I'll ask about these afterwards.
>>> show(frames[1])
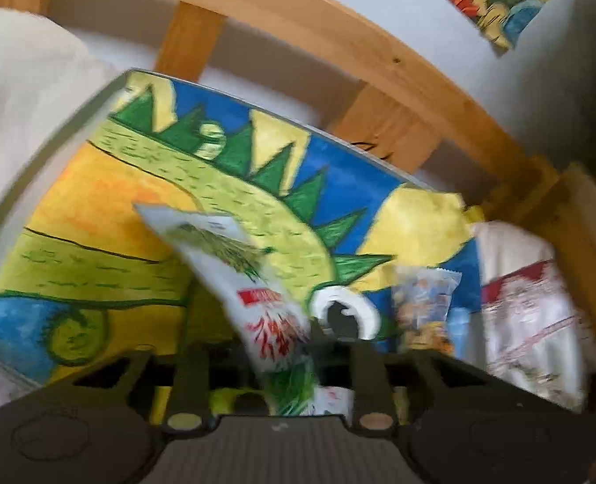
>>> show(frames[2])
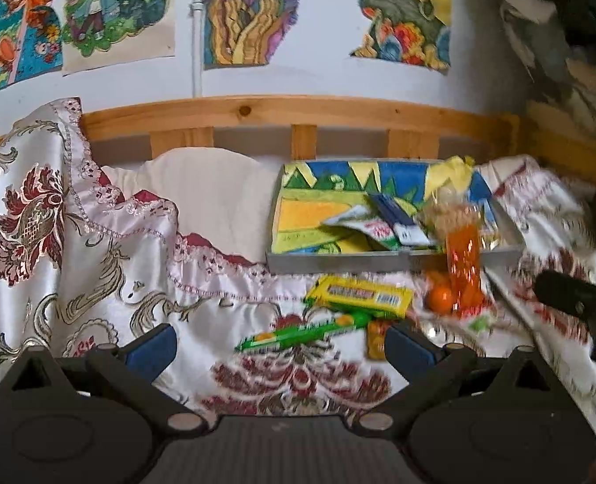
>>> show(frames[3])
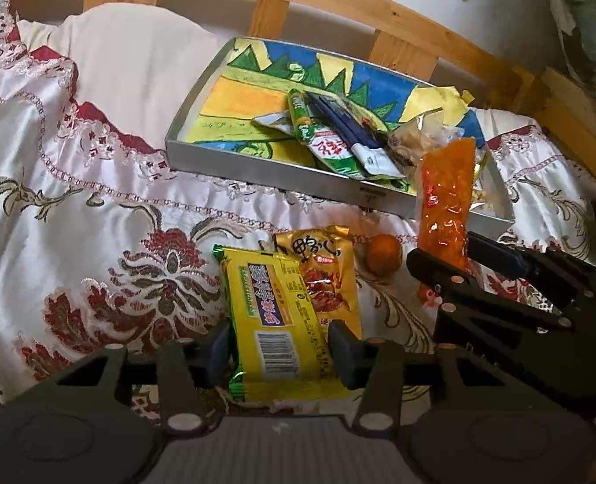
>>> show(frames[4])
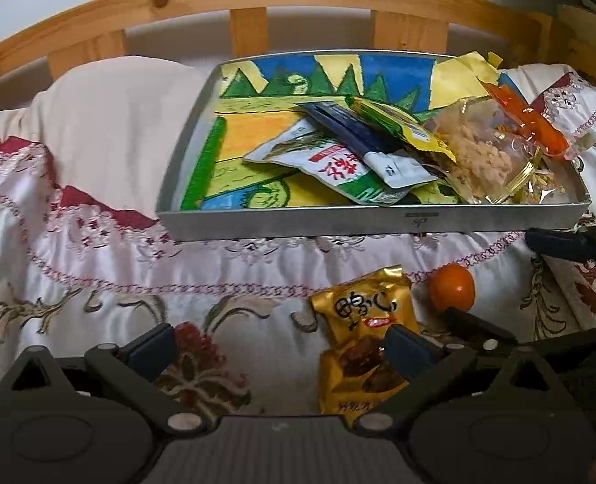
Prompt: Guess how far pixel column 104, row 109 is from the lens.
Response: 28.4cm

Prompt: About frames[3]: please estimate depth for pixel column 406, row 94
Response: 41.8cm

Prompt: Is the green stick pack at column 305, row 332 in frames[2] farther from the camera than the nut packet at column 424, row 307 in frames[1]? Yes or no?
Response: yes

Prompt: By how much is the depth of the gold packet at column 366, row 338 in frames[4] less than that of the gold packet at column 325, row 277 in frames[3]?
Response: 5.8cm

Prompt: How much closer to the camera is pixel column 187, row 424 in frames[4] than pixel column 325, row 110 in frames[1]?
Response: 25.6cm

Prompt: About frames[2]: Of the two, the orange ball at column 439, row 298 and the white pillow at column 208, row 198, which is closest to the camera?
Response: the orange ball

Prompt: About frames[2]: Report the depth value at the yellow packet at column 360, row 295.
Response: 33.0cm

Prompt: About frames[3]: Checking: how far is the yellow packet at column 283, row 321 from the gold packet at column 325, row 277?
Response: 7.9cm

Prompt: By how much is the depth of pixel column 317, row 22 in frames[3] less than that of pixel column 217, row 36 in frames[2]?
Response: 11.0cm

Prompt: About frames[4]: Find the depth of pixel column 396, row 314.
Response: 17.9cm

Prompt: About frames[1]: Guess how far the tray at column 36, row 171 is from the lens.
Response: 15.8cm

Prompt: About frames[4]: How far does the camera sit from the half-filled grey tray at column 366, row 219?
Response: 21.3cm

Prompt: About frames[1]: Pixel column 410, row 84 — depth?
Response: 27.9cm

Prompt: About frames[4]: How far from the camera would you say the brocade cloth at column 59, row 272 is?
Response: 20.2cm

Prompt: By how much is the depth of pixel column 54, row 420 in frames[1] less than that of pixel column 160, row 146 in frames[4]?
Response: 24.7cm

